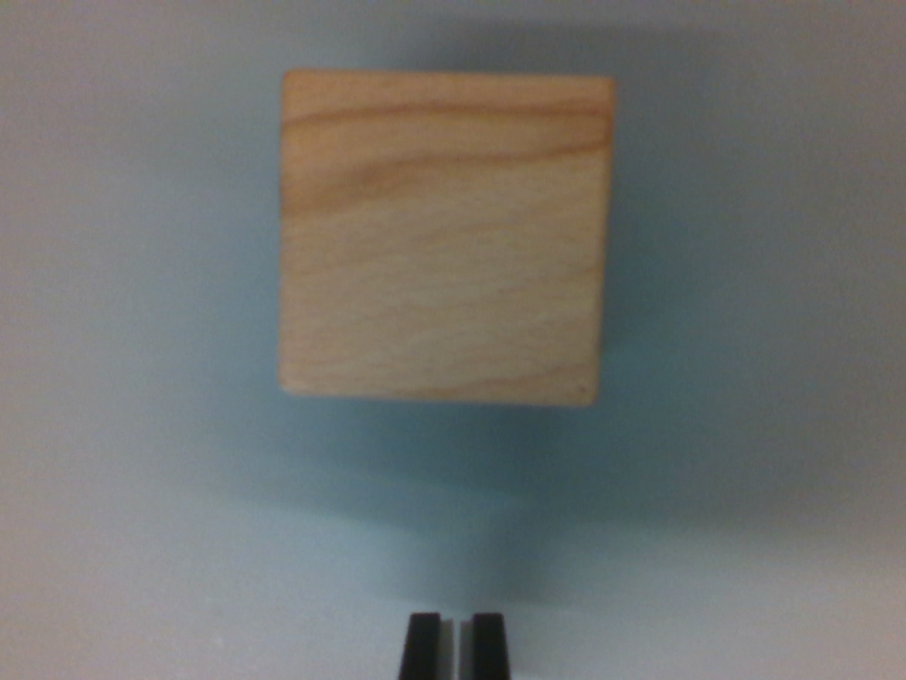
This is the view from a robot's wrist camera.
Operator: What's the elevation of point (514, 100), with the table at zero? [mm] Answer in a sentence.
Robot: Point (514, 100) is 42 millimeters above the table.
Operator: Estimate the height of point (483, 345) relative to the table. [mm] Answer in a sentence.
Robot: Relative to the table, the height of point (483, 345) is 42 millimeters.
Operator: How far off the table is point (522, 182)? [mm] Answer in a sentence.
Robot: Measured up from the table, point (522, 182) is at 42 millimeters.
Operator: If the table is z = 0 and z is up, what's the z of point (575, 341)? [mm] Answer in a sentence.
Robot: Measured up from the table, point (575, 341) is at 42 millimeters.
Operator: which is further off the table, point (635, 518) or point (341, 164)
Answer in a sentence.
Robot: Of point (635, 518) and point (341, 164), point (341, 164) is higher.
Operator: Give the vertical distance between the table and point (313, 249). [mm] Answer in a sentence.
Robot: Point (313, 249) is 42 millimeters above the table.
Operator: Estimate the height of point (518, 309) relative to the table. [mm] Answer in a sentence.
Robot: Measured up from the table, point (518, 309) is at 42 millimeters.
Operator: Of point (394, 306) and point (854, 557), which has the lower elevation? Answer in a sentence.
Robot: The one that's lower is point (854, 557).
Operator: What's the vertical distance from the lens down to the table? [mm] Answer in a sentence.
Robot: The camera is 159 millimeters above the table.
